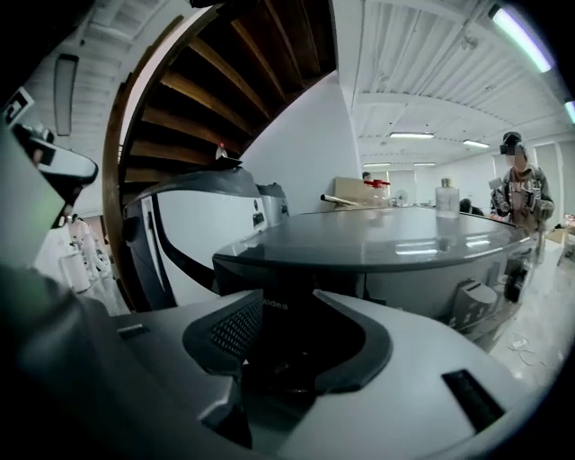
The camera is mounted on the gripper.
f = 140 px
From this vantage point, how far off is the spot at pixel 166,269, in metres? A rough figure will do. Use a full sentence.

The depth of the spot at pixel 166,269 is 0.4 metres.

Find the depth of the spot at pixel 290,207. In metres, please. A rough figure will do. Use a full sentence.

The spot at pixel 290,207 appears at a camera distance of 1.6 metres.

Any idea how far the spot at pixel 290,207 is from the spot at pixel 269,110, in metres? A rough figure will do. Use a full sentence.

The straight-line distance between the spot at pixel 290,207 and the spot at pixel 269,110 is 1.2 metres.

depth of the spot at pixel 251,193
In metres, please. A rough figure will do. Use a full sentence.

The spot at pixel 251,193 appears at a camera distance of 0.6 metres.

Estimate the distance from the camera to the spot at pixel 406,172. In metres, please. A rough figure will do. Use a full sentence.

Measured from the camera, the spot at pixel 406,172 is 4.6 metres away.

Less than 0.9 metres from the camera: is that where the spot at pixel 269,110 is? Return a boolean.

false

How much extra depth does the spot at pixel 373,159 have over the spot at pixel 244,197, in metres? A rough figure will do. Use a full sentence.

How much farther the spot at pixel 373,159 is than the spot at pixel 244,197 from the camera: 4.1 metres.

